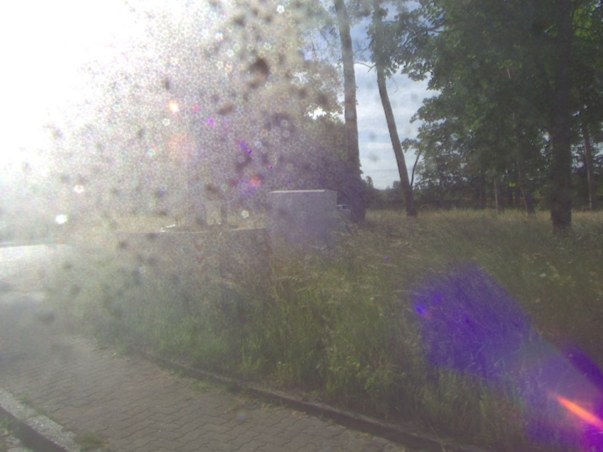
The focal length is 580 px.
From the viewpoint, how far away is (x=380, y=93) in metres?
32.8

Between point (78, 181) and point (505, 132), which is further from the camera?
point (78, 181)

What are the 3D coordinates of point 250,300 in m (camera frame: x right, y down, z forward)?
(-0.45, 0.64, 5.20)

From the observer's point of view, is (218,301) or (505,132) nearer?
(218,301)

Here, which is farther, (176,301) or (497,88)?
(497,88)

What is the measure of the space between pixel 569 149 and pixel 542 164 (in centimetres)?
224

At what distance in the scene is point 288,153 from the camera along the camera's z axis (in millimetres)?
13880

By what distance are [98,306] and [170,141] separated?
49.6m

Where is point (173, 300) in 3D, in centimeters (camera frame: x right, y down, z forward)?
(-141, 79, 646)

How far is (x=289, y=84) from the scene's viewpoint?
11.7 metres

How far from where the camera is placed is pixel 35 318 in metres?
8.04

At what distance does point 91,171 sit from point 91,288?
4236 cm

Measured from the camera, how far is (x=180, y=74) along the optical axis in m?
7.65

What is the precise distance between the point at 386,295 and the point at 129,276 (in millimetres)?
3519

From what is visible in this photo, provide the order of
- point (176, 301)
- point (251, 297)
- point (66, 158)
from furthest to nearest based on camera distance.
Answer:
point (66, 158), point (176, 301), point (251, 297)

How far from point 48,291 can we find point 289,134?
5.25 m

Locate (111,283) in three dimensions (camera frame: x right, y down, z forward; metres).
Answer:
(-2.32, 0.67, 7.16)

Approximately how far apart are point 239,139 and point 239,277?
58.9 feet

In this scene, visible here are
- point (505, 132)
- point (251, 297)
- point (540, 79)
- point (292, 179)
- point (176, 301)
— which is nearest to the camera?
point (251, 297)

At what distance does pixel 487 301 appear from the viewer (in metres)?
4.66

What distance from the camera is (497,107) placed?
16.8 m

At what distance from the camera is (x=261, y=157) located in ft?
77.1

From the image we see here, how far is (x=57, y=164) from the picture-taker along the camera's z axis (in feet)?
145
